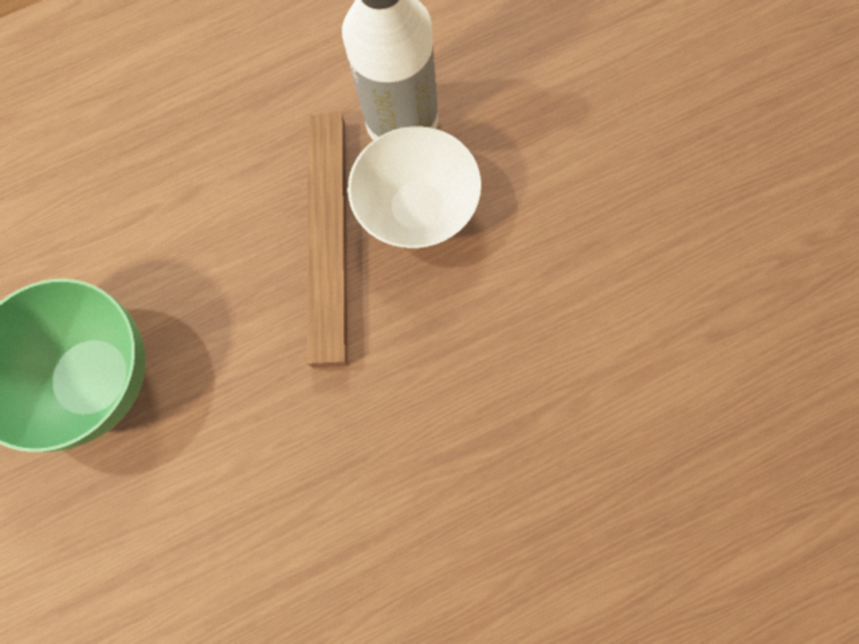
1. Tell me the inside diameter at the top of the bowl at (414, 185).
About 3.9 inches.
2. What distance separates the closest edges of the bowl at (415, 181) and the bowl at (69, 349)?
About 7.1 inches.
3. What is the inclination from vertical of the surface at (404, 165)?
About 44 degrees.
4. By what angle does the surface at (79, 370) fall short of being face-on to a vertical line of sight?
About 0 degrees.
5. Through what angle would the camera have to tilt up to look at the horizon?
About 75 degrees.
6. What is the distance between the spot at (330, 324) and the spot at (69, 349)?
About 8.4 inches.
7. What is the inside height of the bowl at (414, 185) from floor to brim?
About 1.4 inches.
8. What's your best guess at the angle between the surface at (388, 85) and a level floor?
About 90 degrees.
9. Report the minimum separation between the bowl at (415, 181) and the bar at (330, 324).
About 0.6 inches.
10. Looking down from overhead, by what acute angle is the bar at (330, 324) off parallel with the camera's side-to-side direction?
About 88 degrees.
